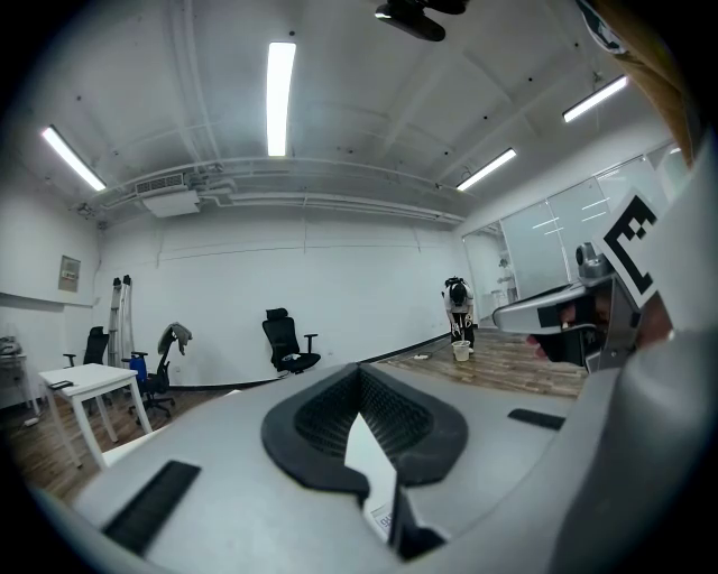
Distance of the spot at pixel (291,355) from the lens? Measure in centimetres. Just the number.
218
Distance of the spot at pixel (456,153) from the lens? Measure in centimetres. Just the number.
268
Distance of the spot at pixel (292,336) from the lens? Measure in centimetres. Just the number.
236
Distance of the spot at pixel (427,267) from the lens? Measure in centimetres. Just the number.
375
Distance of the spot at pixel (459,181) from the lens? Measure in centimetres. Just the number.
343
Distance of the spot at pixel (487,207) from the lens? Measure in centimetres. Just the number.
329
